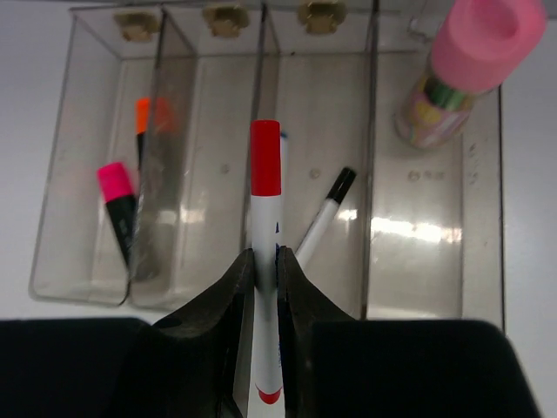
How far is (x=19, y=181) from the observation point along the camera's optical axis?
0.33 m

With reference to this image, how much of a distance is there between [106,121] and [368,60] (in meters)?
0.24

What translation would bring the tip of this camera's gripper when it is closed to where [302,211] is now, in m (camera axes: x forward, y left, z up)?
(0.132, -0.023, 0.020)

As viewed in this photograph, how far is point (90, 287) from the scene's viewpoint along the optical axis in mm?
299

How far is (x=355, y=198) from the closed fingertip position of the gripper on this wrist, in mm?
145

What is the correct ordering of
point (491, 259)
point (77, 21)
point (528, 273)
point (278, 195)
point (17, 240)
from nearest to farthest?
1. point (278, 195)
2. point (491, 259)
3. point (528, 273)
4. point (77, 21)
5. point (17, 240)

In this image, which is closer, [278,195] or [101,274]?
[278,195]

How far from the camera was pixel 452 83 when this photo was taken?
7.09 inches

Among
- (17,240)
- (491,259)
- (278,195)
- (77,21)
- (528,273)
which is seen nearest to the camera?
(278,195)

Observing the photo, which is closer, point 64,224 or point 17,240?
point 64,224

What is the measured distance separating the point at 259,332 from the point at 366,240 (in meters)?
0.14

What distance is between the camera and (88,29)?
0.29m

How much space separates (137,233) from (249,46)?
0.19 m

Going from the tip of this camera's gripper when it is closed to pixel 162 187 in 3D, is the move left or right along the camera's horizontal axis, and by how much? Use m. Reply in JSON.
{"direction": "left", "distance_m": 0.087}

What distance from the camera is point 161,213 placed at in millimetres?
270

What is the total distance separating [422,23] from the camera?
25.4 cm

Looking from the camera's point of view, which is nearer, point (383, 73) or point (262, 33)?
point (262, 33)

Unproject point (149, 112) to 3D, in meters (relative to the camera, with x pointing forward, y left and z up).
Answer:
(0.254, 0.097, 0.073)

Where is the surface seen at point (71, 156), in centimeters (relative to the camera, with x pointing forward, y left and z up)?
(27.7, 17.0, 4.5)

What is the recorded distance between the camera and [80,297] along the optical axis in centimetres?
29.1

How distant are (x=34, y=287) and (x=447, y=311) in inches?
11.93

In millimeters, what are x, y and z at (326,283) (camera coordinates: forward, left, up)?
(268, -36, -56)

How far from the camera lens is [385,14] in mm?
248

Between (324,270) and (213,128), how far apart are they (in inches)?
6.17

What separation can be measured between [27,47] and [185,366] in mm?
437

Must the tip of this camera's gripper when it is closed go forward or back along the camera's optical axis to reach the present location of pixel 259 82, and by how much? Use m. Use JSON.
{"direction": "forward", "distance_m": 0.094}

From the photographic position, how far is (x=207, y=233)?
0.29 meters
